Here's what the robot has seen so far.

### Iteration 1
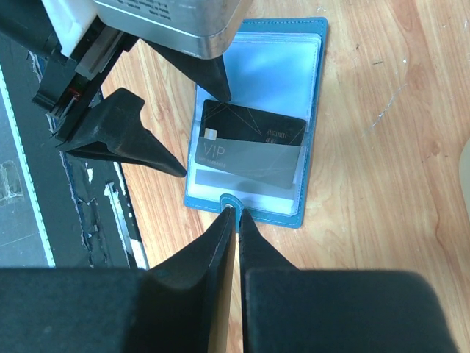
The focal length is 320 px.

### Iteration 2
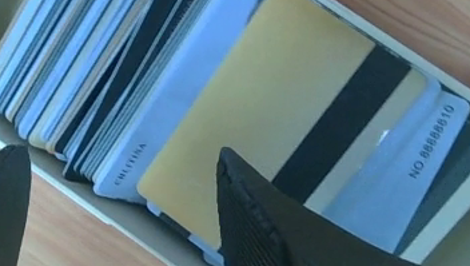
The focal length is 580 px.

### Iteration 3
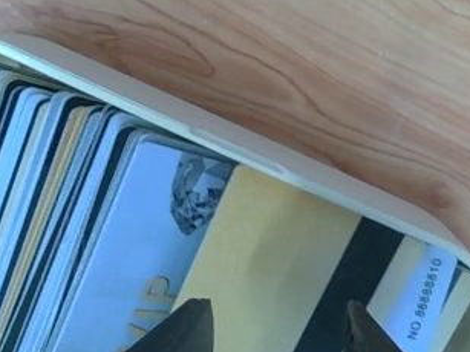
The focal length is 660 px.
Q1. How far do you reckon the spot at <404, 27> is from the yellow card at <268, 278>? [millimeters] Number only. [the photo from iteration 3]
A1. 84


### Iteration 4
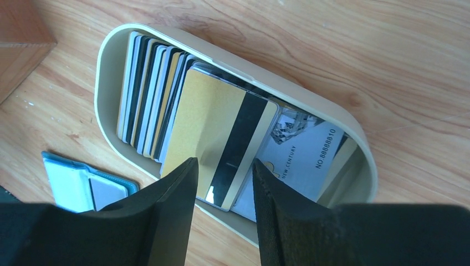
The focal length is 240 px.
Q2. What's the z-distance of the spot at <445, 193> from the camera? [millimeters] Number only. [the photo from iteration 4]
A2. 143

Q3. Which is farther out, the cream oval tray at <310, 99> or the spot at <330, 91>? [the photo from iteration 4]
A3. spot at <330, 91>

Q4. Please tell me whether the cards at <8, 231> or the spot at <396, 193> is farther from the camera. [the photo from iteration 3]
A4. spot at <396, 193>

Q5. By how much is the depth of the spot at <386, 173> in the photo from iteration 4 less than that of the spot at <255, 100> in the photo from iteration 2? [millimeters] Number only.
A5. 33

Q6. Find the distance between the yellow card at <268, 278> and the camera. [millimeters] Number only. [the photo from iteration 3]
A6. 175

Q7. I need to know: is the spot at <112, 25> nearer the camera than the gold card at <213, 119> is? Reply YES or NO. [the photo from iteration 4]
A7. NO

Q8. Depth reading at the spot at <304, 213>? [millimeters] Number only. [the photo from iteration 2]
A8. 104

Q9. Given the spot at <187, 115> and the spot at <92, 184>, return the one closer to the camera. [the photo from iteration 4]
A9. spot at <187, 115>

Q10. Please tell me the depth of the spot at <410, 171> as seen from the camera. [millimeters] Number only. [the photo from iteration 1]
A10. 216

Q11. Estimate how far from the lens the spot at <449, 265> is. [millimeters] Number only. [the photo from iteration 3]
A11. 174

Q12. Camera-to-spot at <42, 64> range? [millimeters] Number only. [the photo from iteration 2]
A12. 183

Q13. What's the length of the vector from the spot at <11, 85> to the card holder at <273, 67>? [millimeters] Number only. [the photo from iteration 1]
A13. 297

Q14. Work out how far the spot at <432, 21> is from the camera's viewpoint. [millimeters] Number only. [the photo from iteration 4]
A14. 120

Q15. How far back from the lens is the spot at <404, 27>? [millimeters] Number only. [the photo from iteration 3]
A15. 194

